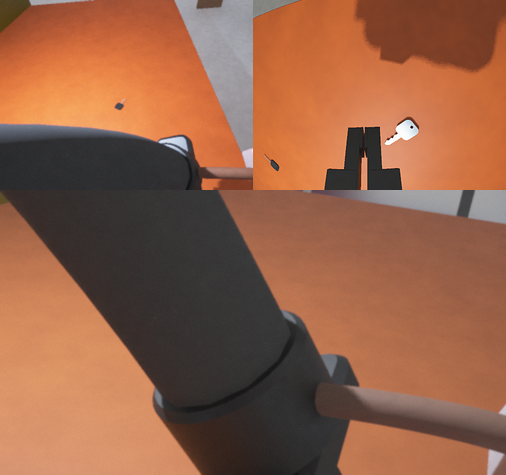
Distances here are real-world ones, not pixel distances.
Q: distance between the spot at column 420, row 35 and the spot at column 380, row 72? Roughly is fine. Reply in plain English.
Roughly 6 cm in a straight line.

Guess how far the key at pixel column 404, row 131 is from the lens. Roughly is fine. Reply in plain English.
Around 19 cm.

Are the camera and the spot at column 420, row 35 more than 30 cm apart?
no

